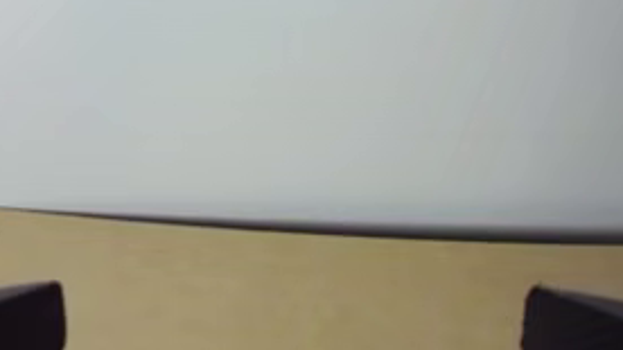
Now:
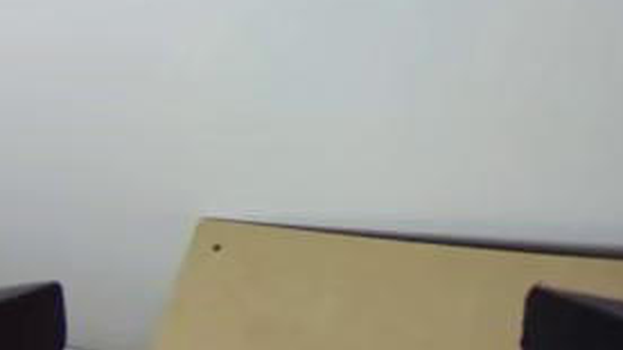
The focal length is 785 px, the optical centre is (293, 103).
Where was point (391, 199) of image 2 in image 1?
[153, 179]
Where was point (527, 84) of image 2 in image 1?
[266, 58]
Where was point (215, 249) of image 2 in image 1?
out of view
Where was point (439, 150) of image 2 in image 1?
[189, 127]
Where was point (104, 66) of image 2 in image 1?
out of view
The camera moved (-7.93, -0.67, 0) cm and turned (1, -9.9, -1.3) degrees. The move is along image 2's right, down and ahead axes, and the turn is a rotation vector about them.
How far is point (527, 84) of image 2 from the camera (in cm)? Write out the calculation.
Same point in image 1: (266, 58)
Lens distortion: too large to triangulate
Depth by eye ≈ 47.4 cm
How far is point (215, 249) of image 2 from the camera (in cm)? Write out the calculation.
Same point in image 1: out of view, so can't triangulate
Depth by eye ≈ 61.8 cm
